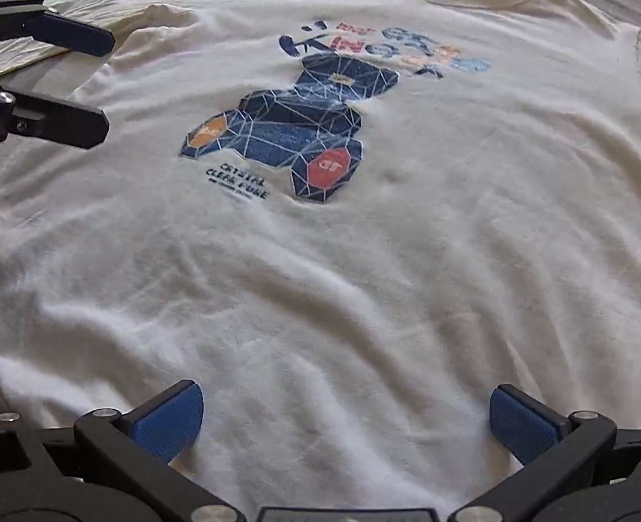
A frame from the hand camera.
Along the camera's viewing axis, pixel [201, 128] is 24.9 cm out.
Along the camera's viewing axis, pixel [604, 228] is 17.4 cm out.
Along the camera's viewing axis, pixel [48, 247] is 21.5 cm out.
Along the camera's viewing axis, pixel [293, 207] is 20.5 cm out.
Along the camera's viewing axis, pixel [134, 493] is 6.4 cm out.
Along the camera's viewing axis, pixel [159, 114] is 26.6 cm out.
